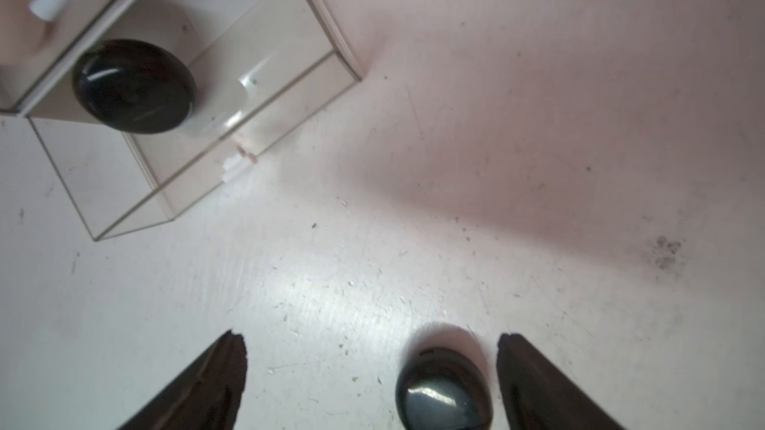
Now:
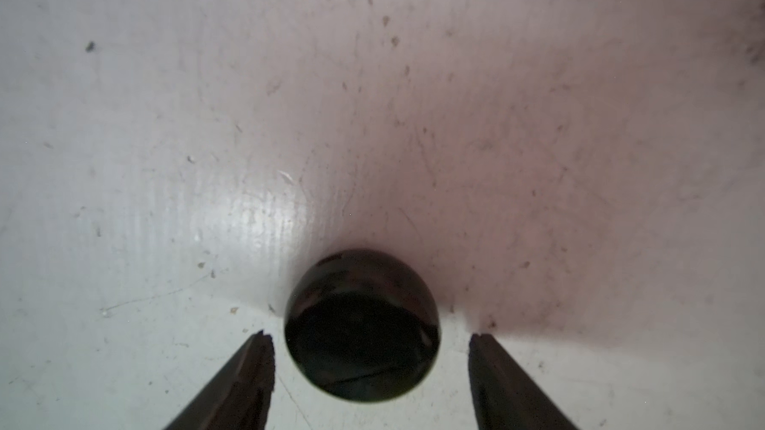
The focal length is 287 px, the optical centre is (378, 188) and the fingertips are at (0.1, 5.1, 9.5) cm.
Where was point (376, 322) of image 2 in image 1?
[453, 397]
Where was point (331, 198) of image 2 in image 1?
[427, 314]
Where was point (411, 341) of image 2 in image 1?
[474, 412]
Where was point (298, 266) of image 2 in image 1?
[402, 354]
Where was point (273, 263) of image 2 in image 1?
[385, 350]
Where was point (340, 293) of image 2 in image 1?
[432, 375]
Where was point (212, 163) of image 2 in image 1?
[362, 287]
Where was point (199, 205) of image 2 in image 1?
[348, 309]
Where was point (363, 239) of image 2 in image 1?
[444, 341]
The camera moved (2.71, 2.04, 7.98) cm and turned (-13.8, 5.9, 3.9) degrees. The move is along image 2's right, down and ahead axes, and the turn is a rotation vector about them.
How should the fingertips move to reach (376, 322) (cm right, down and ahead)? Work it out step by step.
Match in image 1: (453, 397)
Lens distortion: small
Without the rotation = (453, 397) rotated by (13.8, -5.9, -3.9) degrees = (425, 299)
Parallax in x = 425 - 376 = 49 px
Pixels from centre = 425 - 378 = 47 px
Depth = (focal length · move right - pixels from centre · move ahead) / parallax = (287 · 2.71 - 47 · 7.98) / 49 = (777.77 - 375.06) / 49 = 402.71 / 49 = 8.2 cm
Right of the camera ≈ 0.0 cm
Down from the camera ≈ 3.6 cm
From the fingertips = (right, down, depth) - fingertips = (0.0, 3.6, 8.2) - (0.1, 5.1, 9.5) = (-0.1, -1.5, -1.3) cm
Is that point where the fingertips would close? no
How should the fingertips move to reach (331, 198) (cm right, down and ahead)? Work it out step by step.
Match in image 1: (427, 314)
Lens distortion: small
Without the rotation = (427, 314) rotated by (13.8, -5.9, -3.9) degrees = (400, 235)
Parallax in x = 400 - 331 = 69 px
Pixels from centre = 400 - 378 = 22 px
Depth = (focal length · move right - pixels from centre · move ahead) / parallax = (287 · 2.71 - 22 · 7.98) / 69 = (777.77 - 175.56) / 69 = 602.21 / 69 = 8.7 cm
Right of the camera = (x - centre x) · depth / focal length = (331 - 378) · 8.7 / 287 = -1.4 cm
Down from the camera = (y - centre y) · depth / focal length = (198 - 188) · 8.7 / 287 = 0.3 cm
From the fingertips = (right, down, depth) - fingertips = (-1.4, 0.3, 8.7) - (0.1, 5.1, 9.5) = (-1.5, -4.8, -0.8) cm
Is that point where the fingertips would close? no
